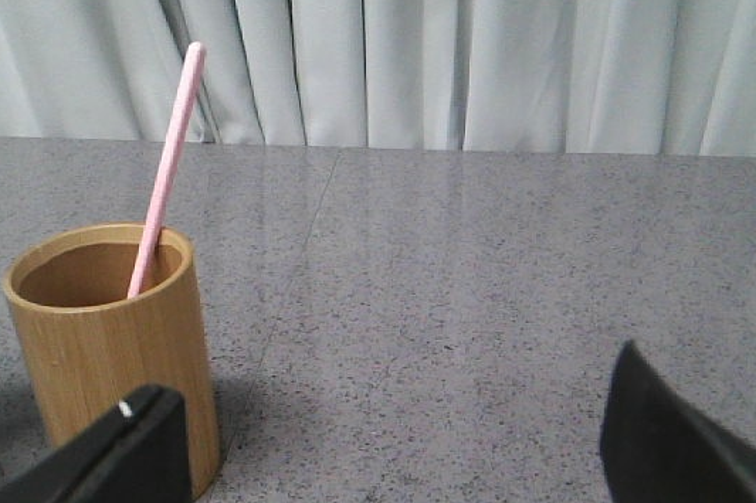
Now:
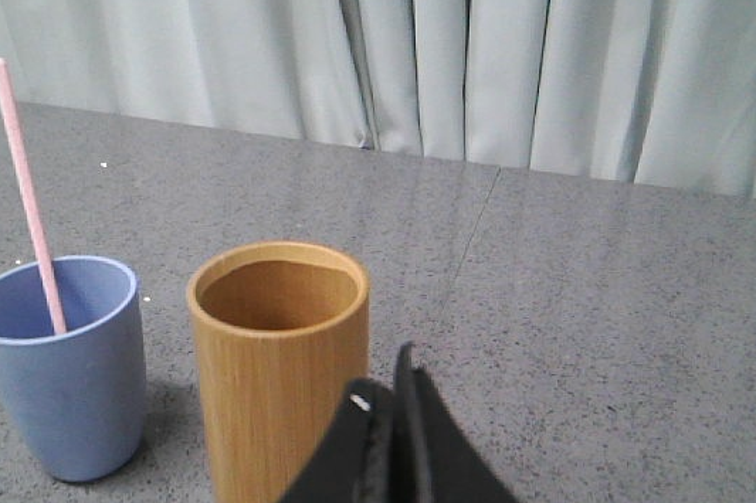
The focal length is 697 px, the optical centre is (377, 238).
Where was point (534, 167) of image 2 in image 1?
[372, 145]
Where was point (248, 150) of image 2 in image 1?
[82, 156]
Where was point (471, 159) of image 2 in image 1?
[312, 143]
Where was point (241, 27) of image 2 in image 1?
[58, 30]
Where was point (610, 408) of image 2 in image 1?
[447, 347]
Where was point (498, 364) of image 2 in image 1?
[345, 325]
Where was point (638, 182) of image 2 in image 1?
[467, 149]
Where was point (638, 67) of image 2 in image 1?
[452, 42]
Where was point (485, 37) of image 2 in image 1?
[308, 24]
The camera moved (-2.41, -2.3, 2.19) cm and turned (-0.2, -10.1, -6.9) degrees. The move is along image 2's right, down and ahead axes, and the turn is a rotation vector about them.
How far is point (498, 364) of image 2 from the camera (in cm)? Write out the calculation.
Same point in image 1: (345, 325)
Lens distortion: small
Corrected for the turn = (345, 325) rotated by (0.2, 10.1, 6.9) degrees = (458, 326)
Parallax in x = 458 − 498 = -40 px
Pixels from centre = 458 − 377 = 81 px
Depth = (focal length × move right − pixels from centre × move ahead) ÷ parallax = (697 × (-2.41) − 81 × 2.19) ÷ (-40) = (-1679.77 − 177.39) ÷ (-40) = -1857.16 ÷ (-40) = 46.4 cm
